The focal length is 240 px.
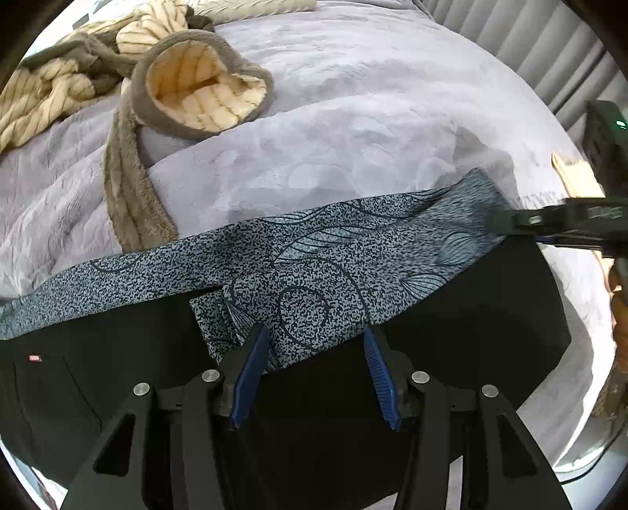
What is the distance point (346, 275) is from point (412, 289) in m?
0.04

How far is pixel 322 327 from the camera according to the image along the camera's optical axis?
0.380 feet

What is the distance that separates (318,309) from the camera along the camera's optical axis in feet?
0.38

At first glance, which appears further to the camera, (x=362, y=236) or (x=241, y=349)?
(x=362, y=236)

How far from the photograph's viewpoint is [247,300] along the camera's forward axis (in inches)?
4.47

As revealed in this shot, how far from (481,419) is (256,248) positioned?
0.404 feet

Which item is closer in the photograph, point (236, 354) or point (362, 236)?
point (236, 354)

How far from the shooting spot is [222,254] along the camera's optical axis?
11.9cm

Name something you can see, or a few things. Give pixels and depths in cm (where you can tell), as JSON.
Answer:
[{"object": "pale lilac plush blanket", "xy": [334, 118]}, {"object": "black pants", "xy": [451, 314], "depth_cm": 11.9}]

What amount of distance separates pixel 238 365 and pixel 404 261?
9.8 cm

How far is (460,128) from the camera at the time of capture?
156mm

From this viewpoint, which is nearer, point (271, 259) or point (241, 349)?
point (241, 349)

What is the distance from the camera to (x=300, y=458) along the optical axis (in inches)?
3.79

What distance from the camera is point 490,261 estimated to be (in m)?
0.13

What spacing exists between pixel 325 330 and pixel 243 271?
51 millimetres

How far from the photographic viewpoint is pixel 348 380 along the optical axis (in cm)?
11.1

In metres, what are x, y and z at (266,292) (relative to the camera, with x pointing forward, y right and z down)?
(0.116, -0.022, 0.015)

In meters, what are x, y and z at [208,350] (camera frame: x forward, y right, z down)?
(0.109, -0.052, 0.045)
